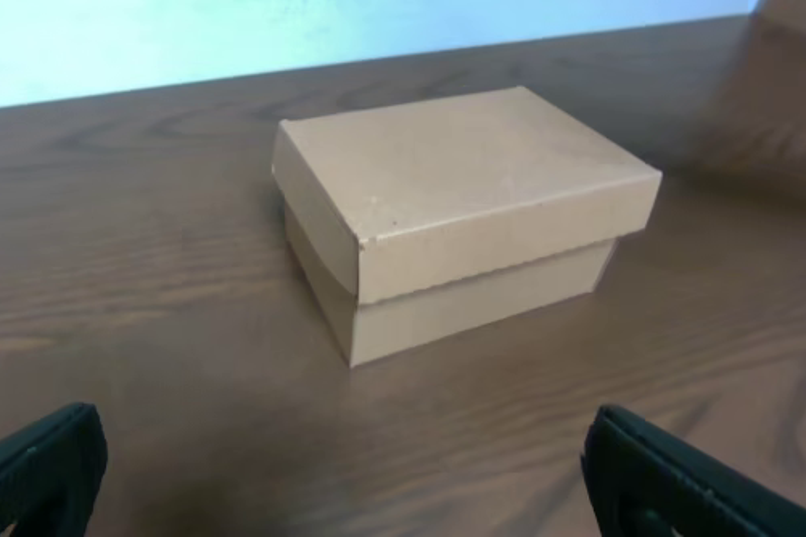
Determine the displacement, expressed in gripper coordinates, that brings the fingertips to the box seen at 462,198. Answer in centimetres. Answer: Shift 6.6 cm to the right, 2.7 cm down and 19.3 cm forward.
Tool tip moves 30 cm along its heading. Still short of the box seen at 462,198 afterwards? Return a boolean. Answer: false
